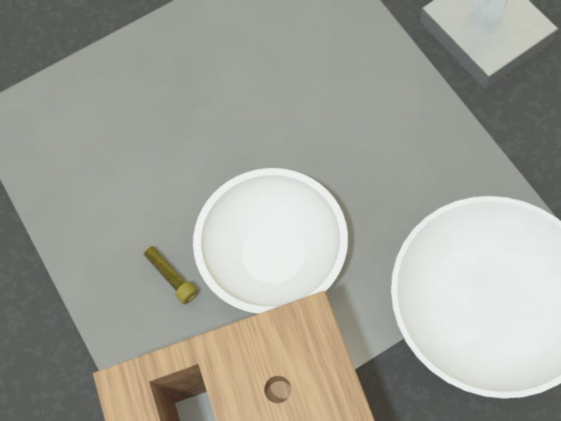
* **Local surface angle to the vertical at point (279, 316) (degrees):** 90
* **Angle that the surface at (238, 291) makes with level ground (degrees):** 49
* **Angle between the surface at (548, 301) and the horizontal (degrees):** 21
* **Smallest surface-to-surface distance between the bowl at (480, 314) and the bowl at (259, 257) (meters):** 0.027
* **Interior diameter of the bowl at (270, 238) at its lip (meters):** 0.079
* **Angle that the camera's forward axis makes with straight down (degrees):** 22
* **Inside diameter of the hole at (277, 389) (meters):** 0.013
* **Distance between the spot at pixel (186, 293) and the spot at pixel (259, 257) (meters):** 0.048
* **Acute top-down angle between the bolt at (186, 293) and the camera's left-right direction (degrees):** 48
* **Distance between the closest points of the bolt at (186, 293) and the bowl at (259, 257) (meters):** 0.014
